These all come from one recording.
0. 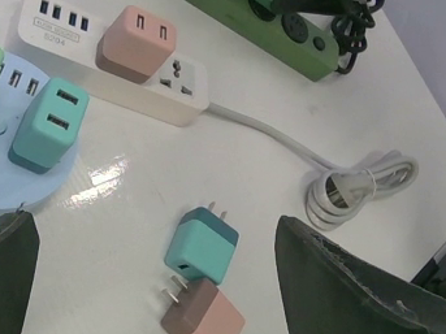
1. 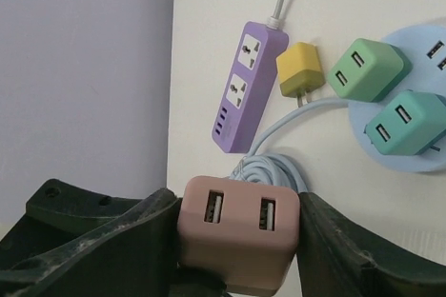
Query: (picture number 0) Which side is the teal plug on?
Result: left
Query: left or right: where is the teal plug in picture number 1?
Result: right
